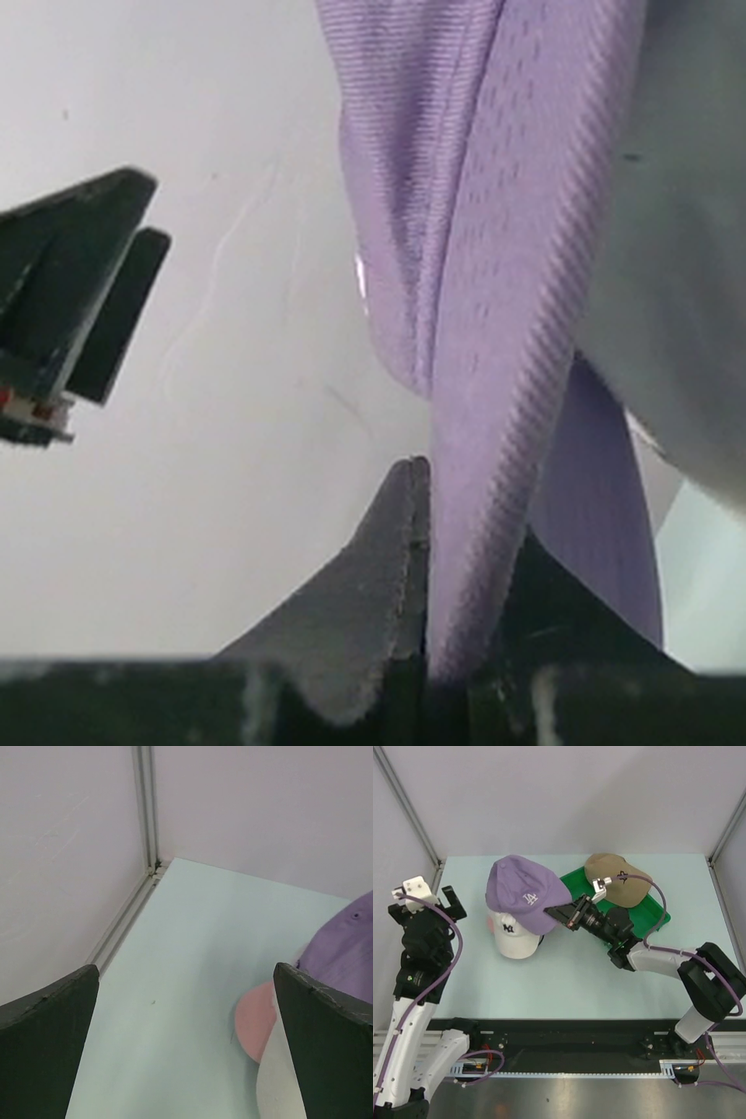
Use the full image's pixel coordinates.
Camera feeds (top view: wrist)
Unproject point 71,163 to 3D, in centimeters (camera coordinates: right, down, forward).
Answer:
(-18.8, -13.2, 65.5)

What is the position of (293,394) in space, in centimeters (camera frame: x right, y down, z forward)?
(-5.3, 1.5, 70.6)

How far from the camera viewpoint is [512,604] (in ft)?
0.30

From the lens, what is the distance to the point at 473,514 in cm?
8.3

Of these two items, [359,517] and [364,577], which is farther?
[359,517]

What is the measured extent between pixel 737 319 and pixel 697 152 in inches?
1.30

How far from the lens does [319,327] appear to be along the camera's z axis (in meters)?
0.69

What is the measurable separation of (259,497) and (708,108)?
58.8 cm

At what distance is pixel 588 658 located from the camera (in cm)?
7.7

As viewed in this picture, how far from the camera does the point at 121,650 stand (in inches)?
29.67

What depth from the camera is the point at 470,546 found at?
0.08 m

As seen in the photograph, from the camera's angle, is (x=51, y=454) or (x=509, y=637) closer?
(x=509, y=637)

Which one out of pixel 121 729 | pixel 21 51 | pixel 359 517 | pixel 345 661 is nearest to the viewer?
pixel 121 729

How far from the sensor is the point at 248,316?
68.9cm

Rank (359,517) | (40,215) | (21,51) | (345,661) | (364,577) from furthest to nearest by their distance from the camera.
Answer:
(359,517), (21,51), (40,215), (364,577), (345,661)

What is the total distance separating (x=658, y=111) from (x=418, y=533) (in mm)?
97

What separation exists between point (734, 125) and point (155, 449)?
0.59 metres

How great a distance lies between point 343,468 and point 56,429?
35.7 cm

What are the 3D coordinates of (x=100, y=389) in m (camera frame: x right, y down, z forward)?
(-0.116, 0.007, 0.449)

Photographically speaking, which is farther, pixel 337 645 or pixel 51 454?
pixel 51 454

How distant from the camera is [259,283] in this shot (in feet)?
2.24

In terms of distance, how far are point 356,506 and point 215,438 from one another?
0.11m

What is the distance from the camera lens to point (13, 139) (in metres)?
0.65
